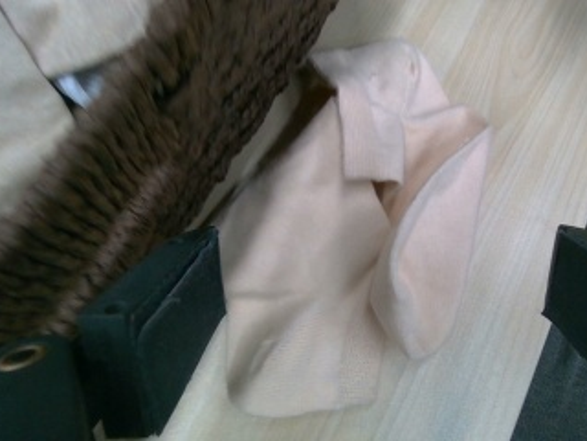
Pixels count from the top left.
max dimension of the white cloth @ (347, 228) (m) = 0.172
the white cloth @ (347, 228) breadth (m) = 0.112
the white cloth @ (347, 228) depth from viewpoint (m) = 0.186
